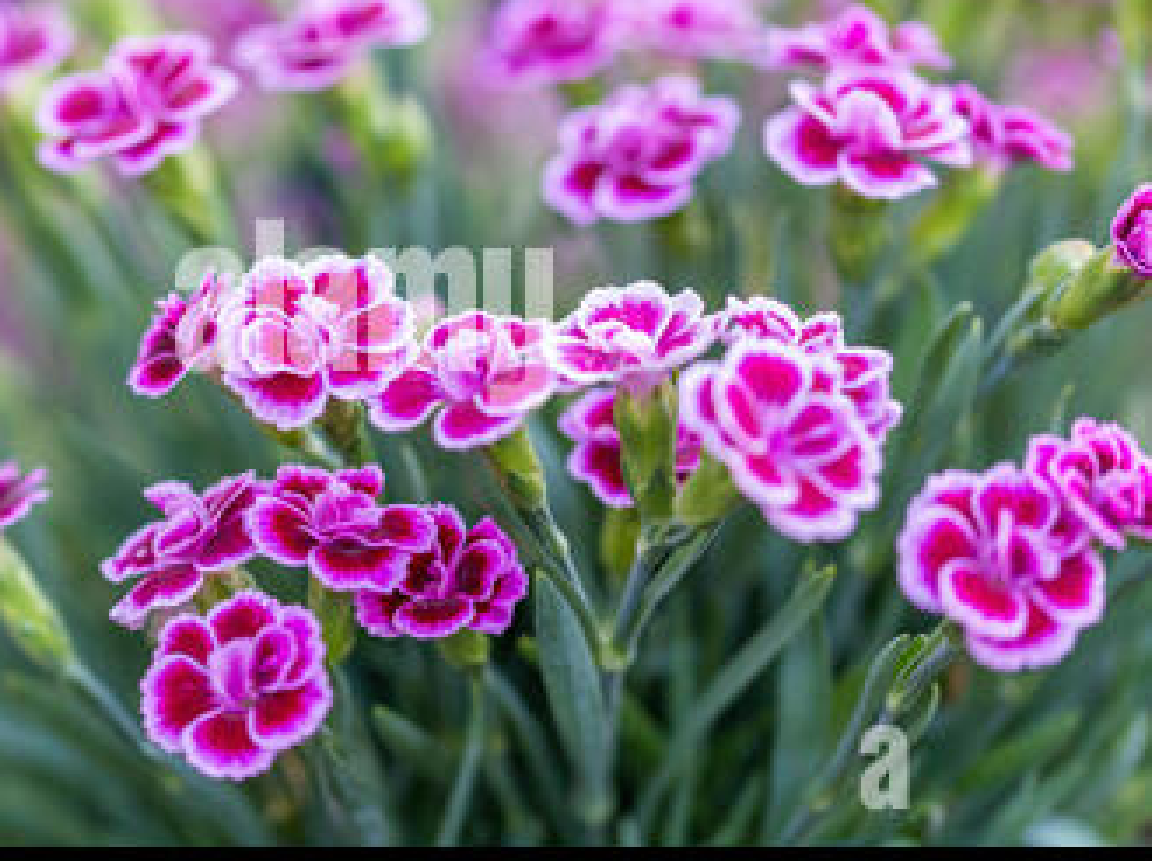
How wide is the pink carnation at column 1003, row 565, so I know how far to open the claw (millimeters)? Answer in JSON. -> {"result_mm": 30}
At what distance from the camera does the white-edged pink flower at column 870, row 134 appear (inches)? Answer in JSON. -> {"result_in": 14.4}
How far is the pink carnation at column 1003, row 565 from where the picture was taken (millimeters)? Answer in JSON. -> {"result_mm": 315}
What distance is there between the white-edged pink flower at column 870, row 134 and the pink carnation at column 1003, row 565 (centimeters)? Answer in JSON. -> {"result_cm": 8.2}
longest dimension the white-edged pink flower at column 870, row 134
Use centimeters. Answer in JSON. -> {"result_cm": 3.3}
